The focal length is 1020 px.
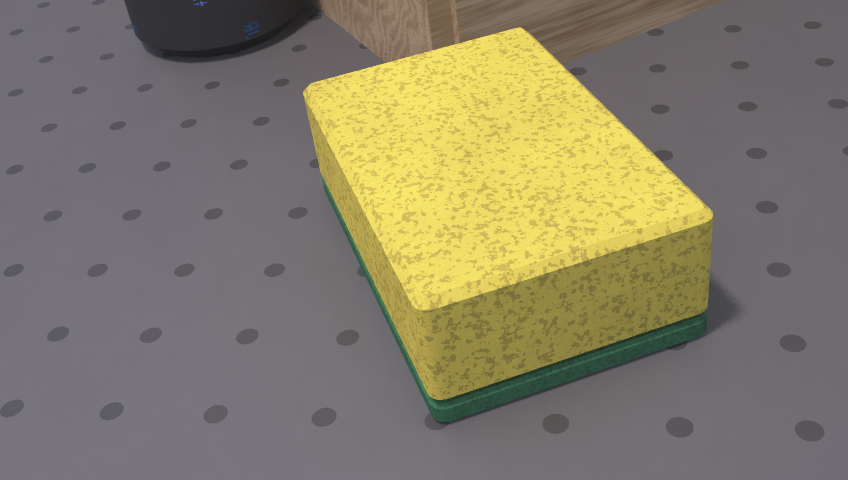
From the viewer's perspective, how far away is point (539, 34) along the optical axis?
333 millimetres

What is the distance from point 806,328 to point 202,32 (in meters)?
0.24

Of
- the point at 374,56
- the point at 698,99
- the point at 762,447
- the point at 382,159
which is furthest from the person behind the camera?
the point at 374,56

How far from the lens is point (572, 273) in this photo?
8.22 inches

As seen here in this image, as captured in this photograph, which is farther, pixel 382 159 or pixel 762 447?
pixel 382 159

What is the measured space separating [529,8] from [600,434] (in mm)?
160

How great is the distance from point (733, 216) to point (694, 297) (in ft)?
0.17

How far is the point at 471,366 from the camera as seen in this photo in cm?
21.4

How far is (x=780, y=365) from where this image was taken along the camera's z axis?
0.734 ft

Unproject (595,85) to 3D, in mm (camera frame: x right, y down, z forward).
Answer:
(56, -50, 330)

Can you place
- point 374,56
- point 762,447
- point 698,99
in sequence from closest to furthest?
point 762,447 < point 698,99 < point 374,56

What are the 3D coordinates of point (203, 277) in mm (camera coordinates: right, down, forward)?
(-59, 10, 275)

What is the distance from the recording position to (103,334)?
0.856 feet

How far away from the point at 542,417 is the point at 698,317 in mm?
43

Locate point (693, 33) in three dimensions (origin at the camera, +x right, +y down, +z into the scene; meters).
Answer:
(0.092, -0.071, 0.349)

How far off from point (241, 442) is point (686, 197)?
111 mm

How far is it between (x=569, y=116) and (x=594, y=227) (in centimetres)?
4.5

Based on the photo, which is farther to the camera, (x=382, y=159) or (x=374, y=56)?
(x=374, y=56)

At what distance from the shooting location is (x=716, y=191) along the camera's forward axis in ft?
0.91

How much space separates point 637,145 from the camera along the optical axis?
0.772 ft

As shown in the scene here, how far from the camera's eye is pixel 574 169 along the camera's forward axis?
231 millimetres

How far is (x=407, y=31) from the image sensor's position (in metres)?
0.33
